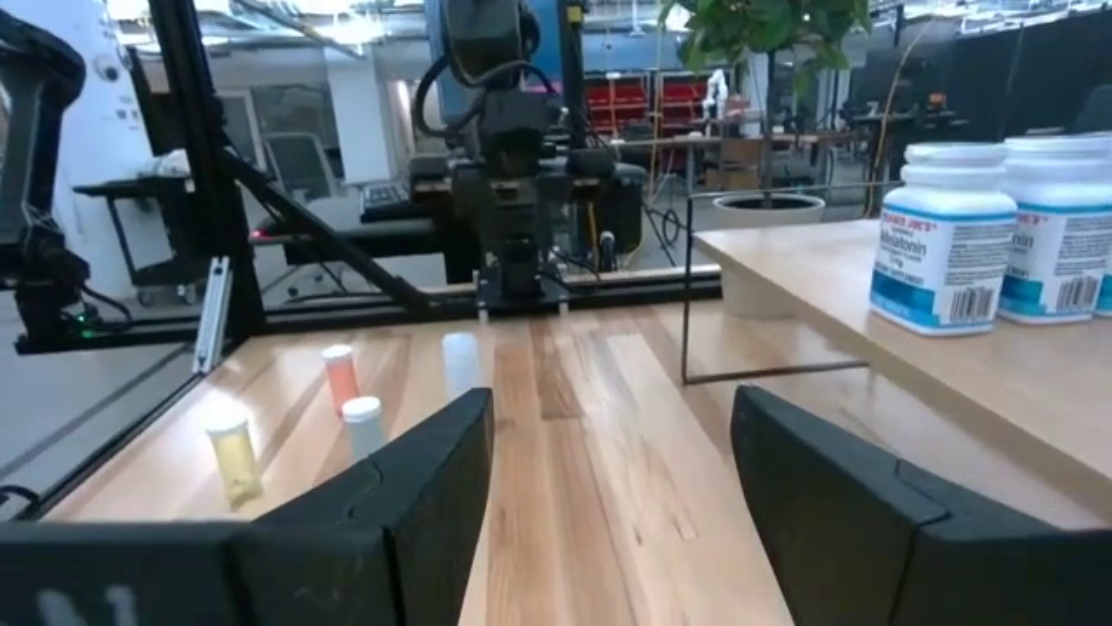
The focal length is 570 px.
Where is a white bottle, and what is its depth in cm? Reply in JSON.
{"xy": [947, 218], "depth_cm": 23.9}
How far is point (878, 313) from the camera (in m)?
0.290
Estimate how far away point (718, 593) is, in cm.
31.0
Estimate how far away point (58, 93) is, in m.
0.737
